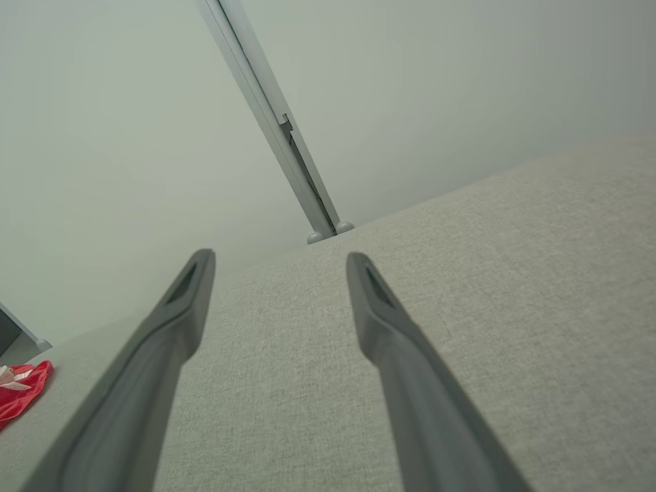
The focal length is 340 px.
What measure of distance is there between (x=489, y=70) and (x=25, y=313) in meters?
1.323

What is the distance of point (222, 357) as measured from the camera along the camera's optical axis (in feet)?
1.013

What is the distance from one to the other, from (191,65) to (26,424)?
60.0cm

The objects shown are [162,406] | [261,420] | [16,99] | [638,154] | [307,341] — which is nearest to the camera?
[162,406]

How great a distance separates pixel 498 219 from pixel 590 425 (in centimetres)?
19.8

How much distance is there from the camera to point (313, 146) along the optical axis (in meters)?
0.652

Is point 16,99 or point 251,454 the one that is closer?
point 251,454

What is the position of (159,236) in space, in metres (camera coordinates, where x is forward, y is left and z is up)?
(0.755, 0.400, 0.022)

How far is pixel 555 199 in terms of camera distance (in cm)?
32.3

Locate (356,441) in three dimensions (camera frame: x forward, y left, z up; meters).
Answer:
(0.201, -0.016, -0.116)

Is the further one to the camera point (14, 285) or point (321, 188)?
point (14, 285)

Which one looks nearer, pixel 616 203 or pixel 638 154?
pixel 616 203

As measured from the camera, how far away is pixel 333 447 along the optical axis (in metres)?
0.203

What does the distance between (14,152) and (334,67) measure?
0.719 m

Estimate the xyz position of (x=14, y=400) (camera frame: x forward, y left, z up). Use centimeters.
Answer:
(38.5, 41.5, -20.7)

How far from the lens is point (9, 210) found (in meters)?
0.722

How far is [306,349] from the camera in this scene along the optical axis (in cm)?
27.5

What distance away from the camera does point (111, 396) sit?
0.185 feet

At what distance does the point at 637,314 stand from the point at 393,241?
0.660 feet

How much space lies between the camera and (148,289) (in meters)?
0.838

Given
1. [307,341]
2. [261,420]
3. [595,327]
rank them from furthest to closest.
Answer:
[307,341], [261,420], [595,327]

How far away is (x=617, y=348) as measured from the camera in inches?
7.65

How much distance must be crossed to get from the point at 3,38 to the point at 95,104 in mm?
206
